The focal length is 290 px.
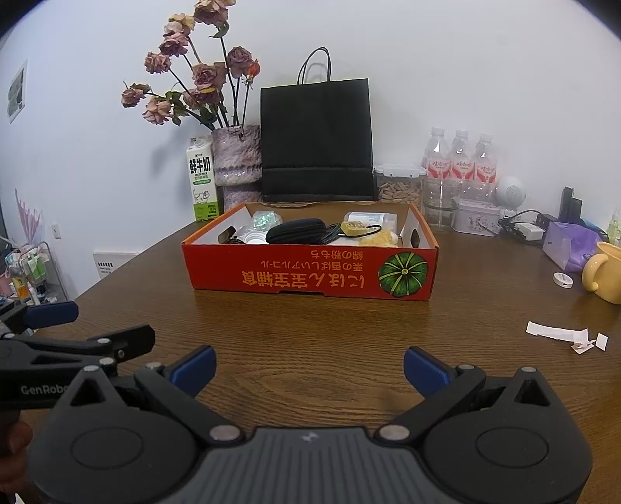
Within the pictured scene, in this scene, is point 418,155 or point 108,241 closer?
point 418,155

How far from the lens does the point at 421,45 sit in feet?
1.630

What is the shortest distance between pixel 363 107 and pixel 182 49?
417 mm

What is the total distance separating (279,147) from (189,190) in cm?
39.3

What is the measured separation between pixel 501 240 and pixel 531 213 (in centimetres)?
21.3

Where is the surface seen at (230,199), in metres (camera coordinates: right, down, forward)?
(-0.209, -0.206, 0.703)

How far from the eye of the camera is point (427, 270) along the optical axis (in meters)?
0.319

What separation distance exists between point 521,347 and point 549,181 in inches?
24.74

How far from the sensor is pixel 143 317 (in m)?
0.339

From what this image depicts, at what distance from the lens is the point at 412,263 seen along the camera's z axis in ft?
1.047

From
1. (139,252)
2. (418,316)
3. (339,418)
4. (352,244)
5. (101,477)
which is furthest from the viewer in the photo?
(139,252)

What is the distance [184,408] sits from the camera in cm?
6.3

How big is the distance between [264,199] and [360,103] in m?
0.318

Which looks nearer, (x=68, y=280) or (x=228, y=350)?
(x=228, y=350)

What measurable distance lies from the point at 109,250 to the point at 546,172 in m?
1.644

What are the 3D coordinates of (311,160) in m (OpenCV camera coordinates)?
(0.000, -0.267, 0.610)

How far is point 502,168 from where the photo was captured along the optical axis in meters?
0.589

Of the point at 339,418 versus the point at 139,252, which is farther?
the point at 139,252

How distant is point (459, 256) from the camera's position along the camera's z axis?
46.0 centimetres

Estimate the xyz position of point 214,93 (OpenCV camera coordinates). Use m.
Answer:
(-0.209, -0.402, 0.501)

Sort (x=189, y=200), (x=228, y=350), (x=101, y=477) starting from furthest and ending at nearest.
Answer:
(x=189, y=200) > (x=228, y=350) > (x=101, y=477)

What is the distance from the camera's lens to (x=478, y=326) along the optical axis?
289mm

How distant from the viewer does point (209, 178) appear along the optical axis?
0.704 metres
